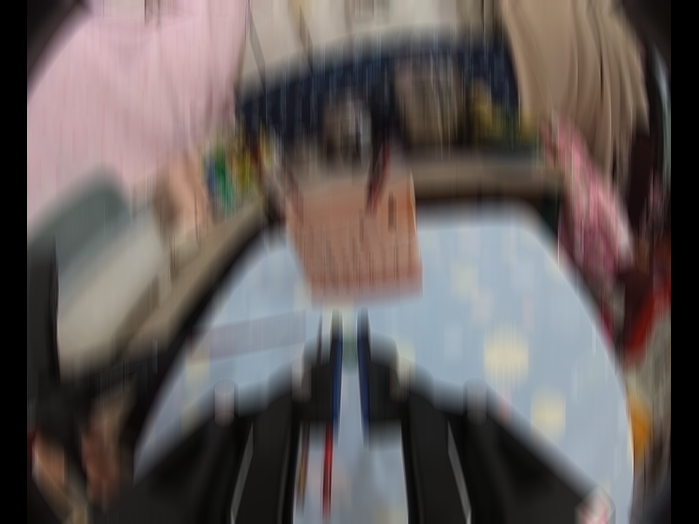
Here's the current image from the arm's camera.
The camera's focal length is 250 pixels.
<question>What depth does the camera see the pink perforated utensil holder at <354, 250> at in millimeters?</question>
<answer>About 349 mm</answer>
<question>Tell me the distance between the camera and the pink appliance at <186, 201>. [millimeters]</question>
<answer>About 649 mm</answer>
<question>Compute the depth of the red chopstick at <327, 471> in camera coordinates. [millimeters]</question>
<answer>About 193 mm</answer>
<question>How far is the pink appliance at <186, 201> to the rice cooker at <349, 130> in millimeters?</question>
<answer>About 639 mm</answer>
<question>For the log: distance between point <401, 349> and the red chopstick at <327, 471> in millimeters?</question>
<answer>About 173 mm</answer>
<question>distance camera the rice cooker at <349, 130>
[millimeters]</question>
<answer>About 847 mm</answer>
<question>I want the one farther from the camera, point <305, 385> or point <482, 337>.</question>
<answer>Point <482, 337></answer>
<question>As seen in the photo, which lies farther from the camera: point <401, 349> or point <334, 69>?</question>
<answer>Point <334, 69></answer>
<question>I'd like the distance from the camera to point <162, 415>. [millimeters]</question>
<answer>About 265 mm</answer>
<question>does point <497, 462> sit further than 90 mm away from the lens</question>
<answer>No</answer>
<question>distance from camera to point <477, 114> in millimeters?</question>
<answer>About 768 mm</answer>
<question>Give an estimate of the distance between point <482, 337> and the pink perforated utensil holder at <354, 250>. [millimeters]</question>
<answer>About 210 mm</answer>
